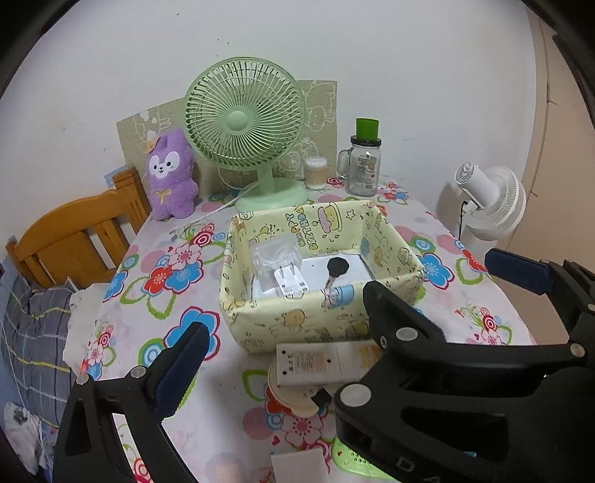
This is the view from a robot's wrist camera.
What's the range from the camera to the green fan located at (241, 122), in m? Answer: 0.306
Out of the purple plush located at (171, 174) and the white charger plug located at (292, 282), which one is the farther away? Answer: purple plush
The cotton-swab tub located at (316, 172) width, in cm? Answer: 5.7
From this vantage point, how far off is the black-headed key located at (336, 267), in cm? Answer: 33.0
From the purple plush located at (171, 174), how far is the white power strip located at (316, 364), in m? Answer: 0.492
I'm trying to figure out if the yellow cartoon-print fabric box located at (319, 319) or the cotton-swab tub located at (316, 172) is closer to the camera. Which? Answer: yellow cartoon-print fabric box
